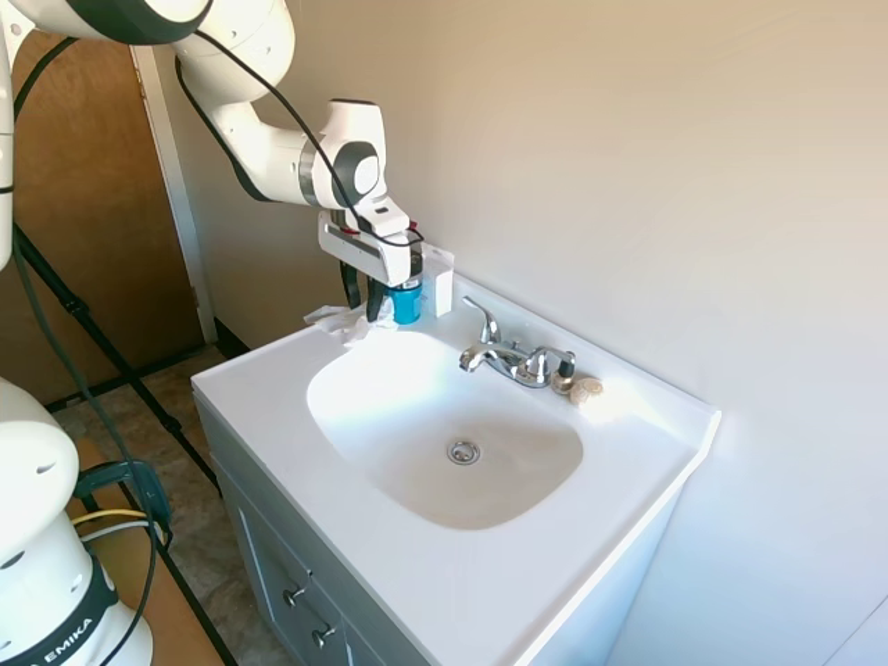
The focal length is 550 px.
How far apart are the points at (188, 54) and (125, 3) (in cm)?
18.2
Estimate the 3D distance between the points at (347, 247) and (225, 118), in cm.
29.2
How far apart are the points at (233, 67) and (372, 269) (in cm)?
39.0
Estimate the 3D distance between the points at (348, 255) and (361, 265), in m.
0.03
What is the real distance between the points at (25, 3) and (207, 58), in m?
0.16
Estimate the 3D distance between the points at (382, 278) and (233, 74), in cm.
38.1
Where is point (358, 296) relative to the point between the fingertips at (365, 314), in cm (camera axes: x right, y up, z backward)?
-1.3, 3.1, -0.6
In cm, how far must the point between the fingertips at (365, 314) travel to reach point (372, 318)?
3.5
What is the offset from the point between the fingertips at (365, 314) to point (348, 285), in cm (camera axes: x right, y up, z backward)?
-2.6, 4.9, 1.6
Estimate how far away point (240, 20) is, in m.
0.45
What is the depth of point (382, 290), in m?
0.89
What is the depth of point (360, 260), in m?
0.86
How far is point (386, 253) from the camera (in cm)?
79.1
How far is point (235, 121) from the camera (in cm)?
63.3
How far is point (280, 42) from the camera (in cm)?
49.4
